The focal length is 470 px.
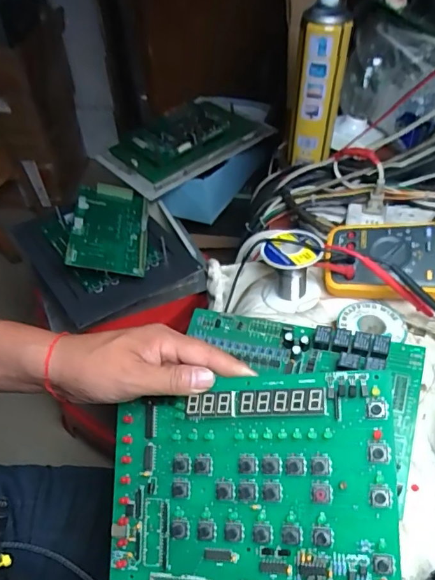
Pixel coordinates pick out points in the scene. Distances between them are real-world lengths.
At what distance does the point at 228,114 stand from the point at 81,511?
79.5cm

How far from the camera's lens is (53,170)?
5.553ft

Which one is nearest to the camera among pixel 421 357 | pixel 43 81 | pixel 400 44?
pixel 421 357

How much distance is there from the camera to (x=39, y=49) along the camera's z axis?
1.54 meters

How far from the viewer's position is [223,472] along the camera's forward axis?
1.102 feet

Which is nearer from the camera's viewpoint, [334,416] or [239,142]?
[334,416]

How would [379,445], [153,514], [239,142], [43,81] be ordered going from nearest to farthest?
[379,445] < [153,514] < [239,142] < [43,81]

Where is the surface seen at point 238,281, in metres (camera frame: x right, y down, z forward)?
(0.025, -0.004, 0.560)

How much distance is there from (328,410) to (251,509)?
0.301 feet

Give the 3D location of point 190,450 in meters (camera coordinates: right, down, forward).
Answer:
(-0.021, 0.128, 0.350)

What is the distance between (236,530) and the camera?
0.32 meters

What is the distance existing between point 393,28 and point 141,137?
47.1 centimetres

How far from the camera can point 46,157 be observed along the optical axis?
166.6 cm

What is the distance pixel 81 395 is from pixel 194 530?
0.444ft

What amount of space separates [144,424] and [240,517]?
0.356 ft

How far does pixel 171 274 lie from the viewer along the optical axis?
2.648 ft

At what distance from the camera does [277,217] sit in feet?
2.19

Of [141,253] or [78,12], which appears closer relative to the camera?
[141,253]

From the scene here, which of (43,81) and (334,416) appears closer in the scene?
(334,416)

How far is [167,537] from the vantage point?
0.33 meters

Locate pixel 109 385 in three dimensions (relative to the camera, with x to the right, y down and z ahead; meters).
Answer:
(-0.079, 0.073, 0.337)

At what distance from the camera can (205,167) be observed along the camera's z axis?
3.018 ft

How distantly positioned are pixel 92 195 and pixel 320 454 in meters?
0.65
